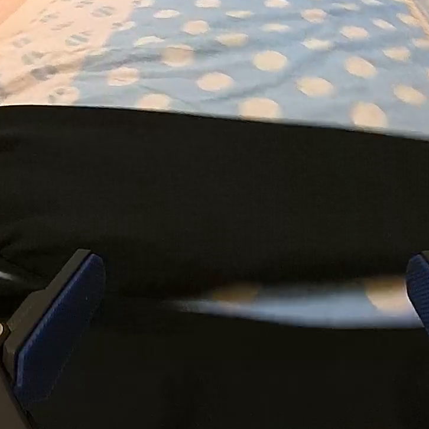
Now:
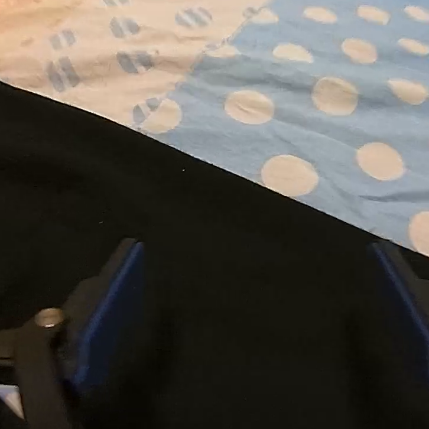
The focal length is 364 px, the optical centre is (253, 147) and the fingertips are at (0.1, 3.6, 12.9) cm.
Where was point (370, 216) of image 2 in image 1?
[210, 110]
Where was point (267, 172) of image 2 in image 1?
[138, 105]
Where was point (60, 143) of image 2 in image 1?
[6, 126]
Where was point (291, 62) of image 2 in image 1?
[145, 44]
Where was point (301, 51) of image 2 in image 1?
[153, 38]
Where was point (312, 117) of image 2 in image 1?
[163, 71]
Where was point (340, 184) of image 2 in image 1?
[186, 98]
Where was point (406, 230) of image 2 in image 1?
[237, 109]
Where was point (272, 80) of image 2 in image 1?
[134, 57]
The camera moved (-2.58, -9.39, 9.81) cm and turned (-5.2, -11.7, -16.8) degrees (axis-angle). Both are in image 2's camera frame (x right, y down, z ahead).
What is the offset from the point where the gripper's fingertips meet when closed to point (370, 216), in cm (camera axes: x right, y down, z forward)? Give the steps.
Match in image 1: (210, 110)
Lens distortion: small
With the camera's turn undone = (210, 110) rotated by (5.2, 11.7, 16.8) degrees = (301, 76)
Shift in y = 76 − 216 = -140 px
Pixels from centre = 76 − 147 = -71 px
Depth = (focal length × move down − pixels from centre × move ahead) / shift = (364 × (-9.39) − (-71) × 9.81) / (-140) = (-3417.96 − (-696.51)) / (-140) = -2721.45 / (-140) = 19.4 cm
Right of the camera ≈ 6.6 cm
Down from the camera ≈ 3.9 cm
Offset = (right, down, depth) − fingertips = (6.6, 3.9, 19.4) − (0.1, 3.6, 12.9) = (6.5, 0.3, 6.5) cm
Would closing now pinch that exact spot? no
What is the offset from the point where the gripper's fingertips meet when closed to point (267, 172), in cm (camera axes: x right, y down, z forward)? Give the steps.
Match in image 1: (138, 105)
Lens distortion: small
With the camera's turn undone = (138, 105) rotated by (5.2, 11.7, 16.8) degrees = (235, 53)
Shift in y = 53 − 172 = -119 px
Pixels from centre = 53 − 147 = -94 px
Depth = (focal length × move down − pixels from centre × move ahead) / shift = (364 × (-9.39) − (-94) × 9.81) / (-119) = (-3417.96 − (-922.14)) / (-119) = -2495.82 / (-119) = 21.0 cm
Right of the camera = (x − centre x) × depth / focal length = (267 − 253) × 21.0 / 364 = 0.8 cm
Down from the camera = (y − centre y) × depth / focal length = (172 − 147) × 21.0 / 364 = 1.4 cm
Offset = (right, down, depth) − fingertips = (0.8, 1.4, 21.0) − (0.1, 3.6, 12.9) = (0.7, -2.2, 8.1) cm
Would closing now pinch that exact spot? no
